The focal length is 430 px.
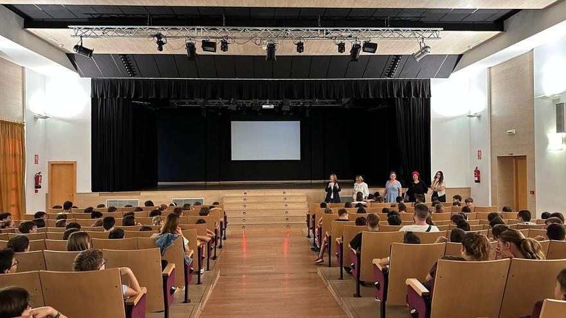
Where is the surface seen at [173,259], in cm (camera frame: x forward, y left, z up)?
(500, 129, -118)

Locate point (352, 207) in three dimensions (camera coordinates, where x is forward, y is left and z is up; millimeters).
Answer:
(9055, -1473, -1041)

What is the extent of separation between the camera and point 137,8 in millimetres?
9133

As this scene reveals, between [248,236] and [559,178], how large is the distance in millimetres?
7253

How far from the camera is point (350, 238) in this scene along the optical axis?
5875mm

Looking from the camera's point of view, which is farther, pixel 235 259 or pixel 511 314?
pixel 235 259

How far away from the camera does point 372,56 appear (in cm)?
1251

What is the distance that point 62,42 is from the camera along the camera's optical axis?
10.8m

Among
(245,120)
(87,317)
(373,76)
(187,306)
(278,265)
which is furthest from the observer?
(245,120)

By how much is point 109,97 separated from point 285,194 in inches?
254

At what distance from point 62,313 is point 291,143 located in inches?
643

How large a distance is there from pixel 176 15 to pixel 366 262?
724 cm

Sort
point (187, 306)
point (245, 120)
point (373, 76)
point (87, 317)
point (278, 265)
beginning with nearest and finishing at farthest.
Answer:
point (87, 317)
point (187, 306)
point (278, 265)
point (373, 76)
point (245, 120)

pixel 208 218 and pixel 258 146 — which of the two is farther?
pixel 258 146

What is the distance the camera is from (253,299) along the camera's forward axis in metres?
5.49

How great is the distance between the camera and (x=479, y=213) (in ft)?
25.2

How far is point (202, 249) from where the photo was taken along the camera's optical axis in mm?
6215

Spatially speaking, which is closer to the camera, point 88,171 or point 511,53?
point 511,53

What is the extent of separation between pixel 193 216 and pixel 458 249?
4.74 metres

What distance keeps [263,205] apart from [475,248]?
34.5 ft

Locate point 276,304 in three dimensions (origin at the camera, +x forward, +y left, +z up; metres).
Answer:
(5.24, 0.08, -1.80)

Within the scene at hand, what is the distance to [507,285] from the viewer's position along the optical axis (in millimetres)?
3273

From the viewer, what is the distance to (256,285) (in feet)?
20.1
